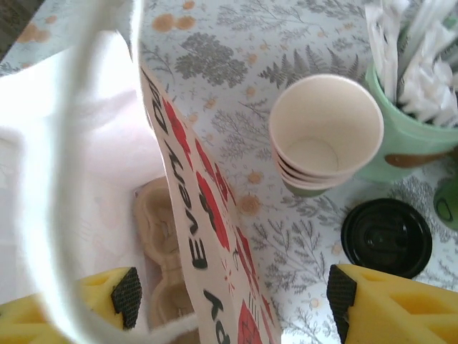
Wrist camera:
If the robot turned its wrist camera as little as possible so that the black lid seen at (386,237) ended up dead centre, would it turn left or right? Answer: right
From this camera angle, which side of the moulded cup carrier seen at (161,237) should you search to find the takeout coffee seen at (325,132): right or left? Answer: right
If you removed whichever of the moulded cup carrier seen at (161,237) or the black lid seen at (386,237) is further right in the image, which would remain? Answer: the moulded cup carrier
